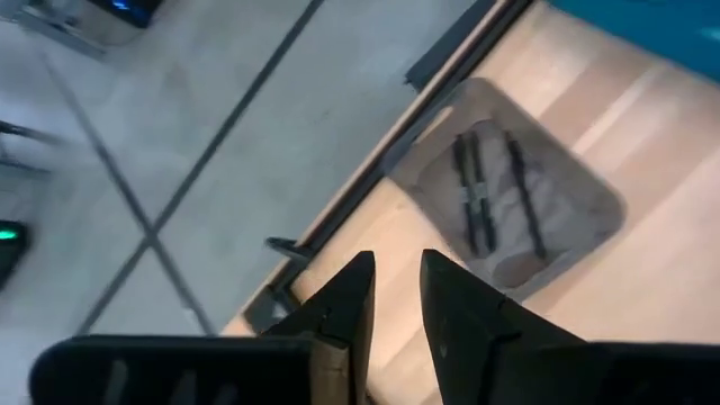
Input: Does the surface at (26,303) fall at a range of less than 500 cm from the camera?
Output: yes
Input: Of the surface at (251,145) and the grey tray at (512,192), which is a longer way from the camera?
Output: the surface at (251,145)
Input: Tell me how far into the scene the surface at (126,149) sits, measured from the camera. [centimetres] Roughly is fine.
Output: 218 cm
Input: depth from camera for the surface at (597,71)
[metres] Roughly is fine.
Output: 0.39 m
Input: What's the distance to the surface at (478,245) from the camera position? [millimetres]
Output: 409 mm
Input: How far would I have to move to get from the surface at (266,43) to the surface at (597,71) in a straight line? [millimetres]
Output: 1764 mm
